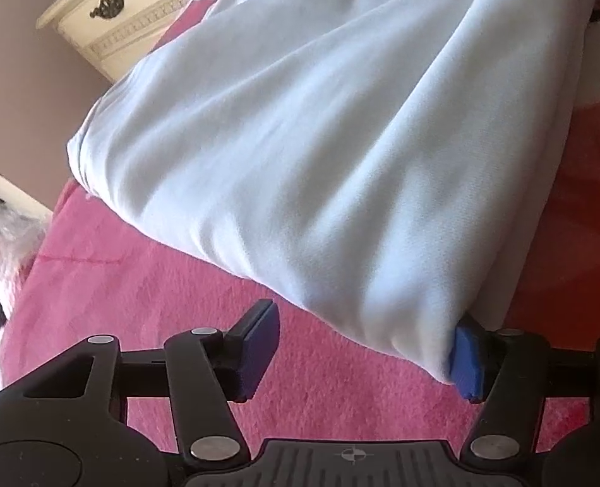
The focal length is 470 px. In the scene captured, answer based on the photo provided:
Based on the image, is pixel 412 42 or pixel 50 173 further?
pixel 50 173

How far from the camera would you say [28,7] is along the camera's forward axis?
3.578ft

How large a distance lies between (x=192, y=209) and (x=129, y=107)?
0.110 meters

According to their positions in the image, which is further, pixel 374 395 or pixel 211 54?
pixel 211 54

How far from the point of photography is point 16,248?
135.3 centimetres

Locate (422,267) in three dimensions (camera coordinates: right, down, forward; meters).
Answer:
(0.034, 0.007, 0.129)

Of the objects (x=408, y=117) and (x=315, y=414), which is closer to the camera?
(x=408, y=117)

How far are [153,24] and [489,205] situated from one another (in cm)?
99.5

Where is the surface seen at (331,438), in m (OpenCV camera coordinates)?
(0.010, 0.076, 0.173)

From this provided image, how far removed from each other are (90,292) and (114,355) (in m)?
0.235

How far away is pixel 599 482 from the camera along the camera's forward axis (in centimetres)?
4.9

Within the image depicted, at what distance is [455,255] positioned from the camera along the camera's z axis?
126 millimetres

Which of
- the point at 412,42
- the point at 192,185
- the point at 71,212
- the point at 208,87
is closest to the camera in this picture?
the point at 412,42

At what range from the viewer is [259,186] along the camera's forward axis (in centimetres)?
18.0

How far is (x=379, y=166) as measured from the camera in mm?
145

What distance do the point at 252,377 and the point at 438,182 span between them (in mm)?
76

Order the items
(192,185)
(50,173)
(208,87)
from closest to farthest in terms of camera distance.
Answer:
(192,185) → (208,87) → (50,173)

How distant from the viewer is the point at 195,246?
0.207 m

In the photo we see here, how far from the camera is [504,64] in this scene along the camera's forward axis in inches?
5.39

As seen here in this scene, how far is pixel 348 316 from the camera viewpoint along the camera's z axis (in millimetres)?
142

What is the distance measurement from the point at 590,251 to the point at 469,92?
0.252ft

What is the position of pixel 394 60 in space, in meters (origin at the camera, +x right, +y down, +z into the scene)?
(0.035, -0.068, 0.166)

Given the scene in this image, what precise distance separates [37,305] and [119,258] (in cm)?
11.2
